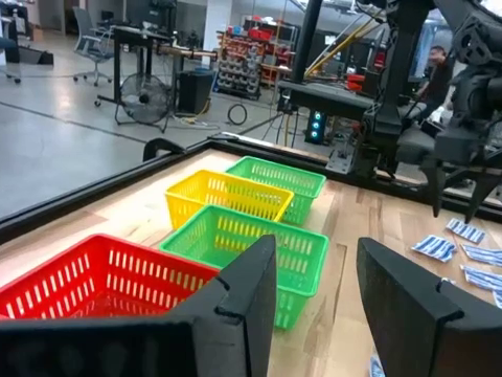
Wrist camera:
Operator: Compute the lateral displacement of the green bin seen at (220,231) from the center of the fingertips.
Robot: 9.9 cm left
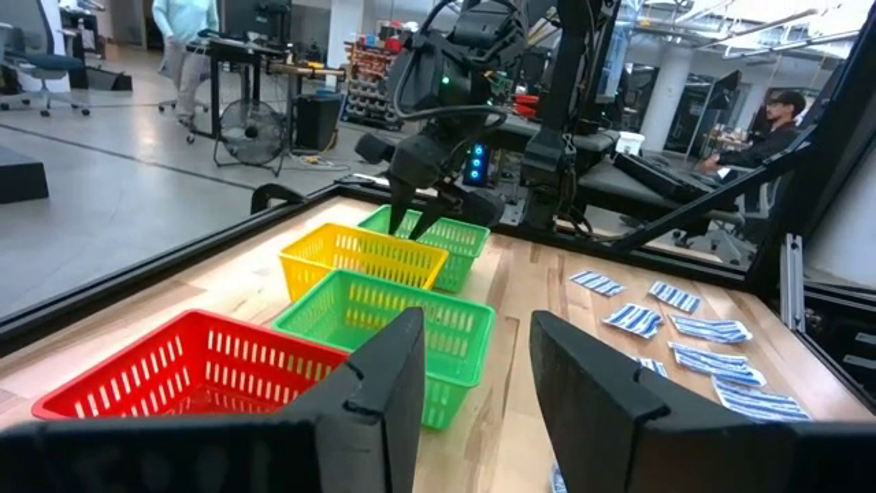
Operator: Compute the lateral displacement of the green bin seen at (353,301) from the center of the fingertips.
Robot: 9.6 cm left
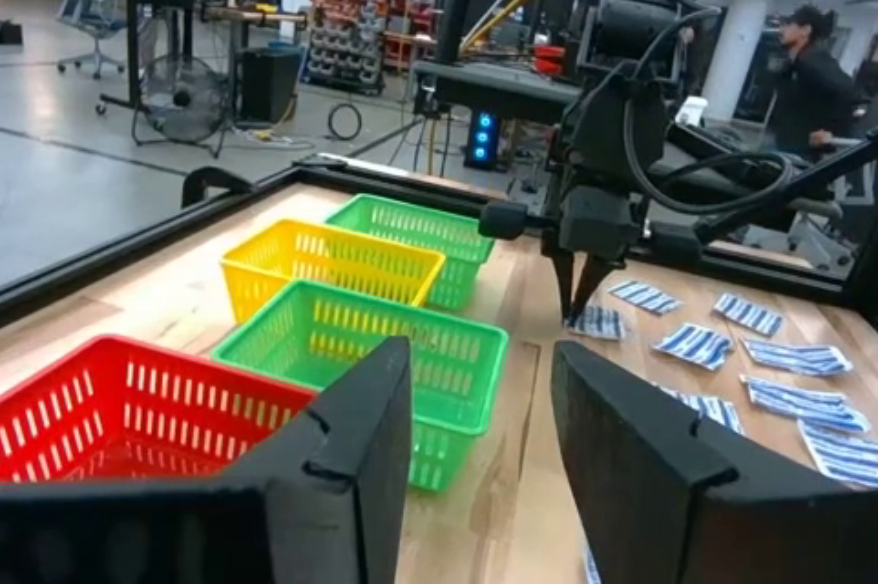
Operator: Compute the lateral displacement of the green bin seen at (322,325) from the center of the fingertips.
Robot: 9.2 cm left
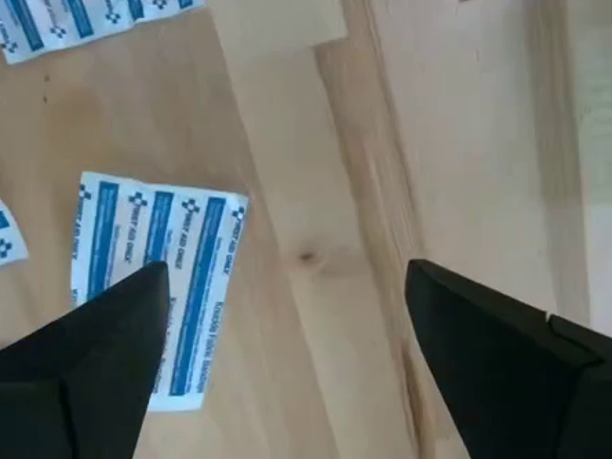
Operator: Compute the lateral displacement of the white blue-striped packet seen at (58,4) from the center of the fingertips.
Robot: 7.1 cm left
